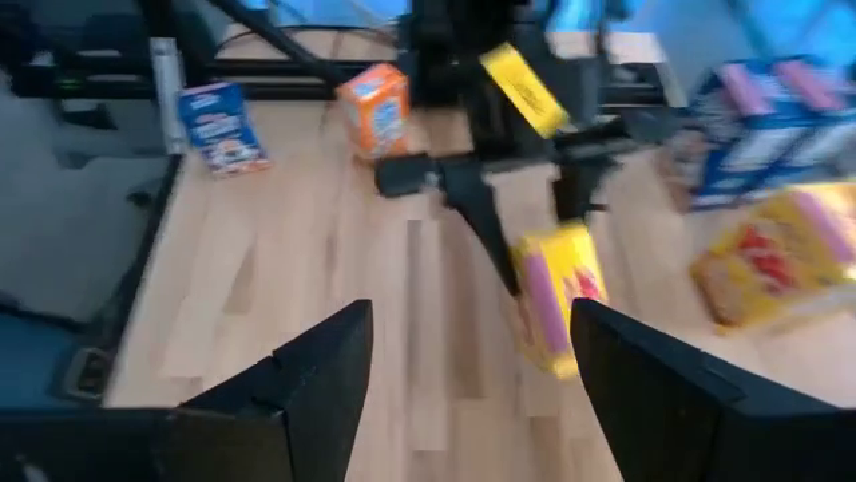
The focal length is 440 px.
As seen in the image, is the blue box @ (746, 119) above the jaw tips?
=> yes
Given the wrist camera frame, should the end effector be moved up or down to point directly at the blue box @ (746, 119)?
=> up
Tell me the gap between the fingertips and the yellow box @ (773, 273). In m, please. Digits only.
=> 0.301
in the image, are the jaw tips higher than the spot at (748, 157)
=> no
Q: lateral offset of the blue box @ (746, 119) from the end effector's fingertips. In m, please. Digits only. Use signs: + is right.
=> +0.223
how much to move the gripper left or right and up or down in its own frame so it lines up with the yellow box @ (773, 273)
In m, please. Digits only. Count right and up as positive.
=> (+0.228, -0.073)
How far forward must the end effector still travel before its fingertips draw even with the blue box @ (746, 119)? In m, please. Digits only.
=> 0.240
